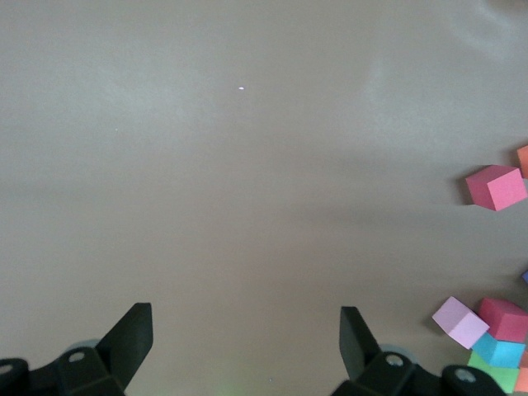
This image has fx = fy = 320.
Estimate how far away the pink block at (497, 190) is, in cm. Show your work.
Real size ~ 8.5 cm
Edges: (489, 166), (504, 208)
Size in pixels = sqrt((504 - 489)**2 + (208 - 166)**2) = 45 px
Distance = focal length * real size / size in pixels = 320 * 8.5 / 45 = 60.4 cm
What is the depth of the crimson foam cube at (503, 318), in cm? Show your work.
Real size ~ 8.2 cm
Edges: (500, 339), (506, 301)
Size in pixels = sqrt((506 - 500)**2 + (339 - 301)**2) = 38 px
Distance = focal length * real size / size in pixels = 320 * 8.2 / 38 = 69.1 cm
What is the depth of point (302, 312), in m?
0.671
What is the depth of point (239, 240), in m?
0.628
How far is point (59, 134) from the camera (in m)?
0.568
